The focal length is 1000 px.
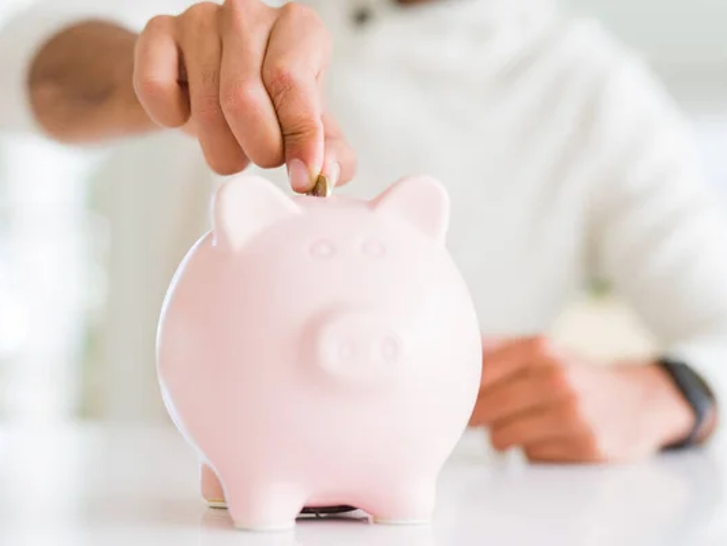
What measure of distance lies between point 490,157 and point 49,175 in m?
2.09

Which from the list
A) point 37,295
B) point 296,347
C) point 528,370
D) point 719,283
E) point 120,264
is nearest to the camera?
point 296,347

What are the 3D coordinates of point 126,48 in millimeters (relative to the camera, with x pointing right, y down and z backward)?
(-232, -219, -978)

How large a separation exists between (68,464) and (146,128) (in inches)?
13.6

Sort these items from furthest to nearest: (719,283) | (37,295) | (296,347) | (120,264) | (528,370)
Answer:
(37,295)
(120,264)
(719,283)
(528,370)
(296,347)

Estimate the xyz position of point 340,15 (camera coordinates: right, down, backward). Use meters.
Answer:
(-0.03, -0.37, -1.43)

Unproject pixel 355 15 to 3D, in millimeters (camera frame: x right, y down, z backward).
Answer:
(-12, -365, -1420)

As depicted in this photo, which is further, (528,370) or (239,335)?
(528,370)

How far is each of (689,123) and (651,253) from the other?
4.38 ft

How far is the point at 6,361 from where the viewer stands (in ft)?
10.4

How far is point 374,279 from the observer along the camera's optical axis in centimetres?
51

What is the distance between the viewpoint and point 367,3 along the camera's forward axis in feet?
4.62

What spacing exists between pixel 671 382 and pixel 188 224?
0.75 m

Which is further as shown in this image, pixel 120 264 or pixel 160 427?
pixel 120 264

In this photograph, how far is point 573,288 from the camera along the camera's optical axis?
60.7 inches

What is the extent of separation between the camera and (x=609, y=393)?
1.03 metres

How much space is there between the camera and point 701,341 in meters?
1.23

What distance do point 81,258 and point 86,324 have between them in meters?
0.22

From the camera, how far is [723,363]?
116cm

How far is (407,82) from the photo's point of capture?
4.79 feet

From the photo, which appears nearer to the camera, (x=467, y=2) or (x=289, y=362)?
(x=289, y=362)

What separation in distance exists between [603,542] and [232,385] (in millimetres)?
213

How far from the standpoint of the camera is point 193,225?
59.1 inches
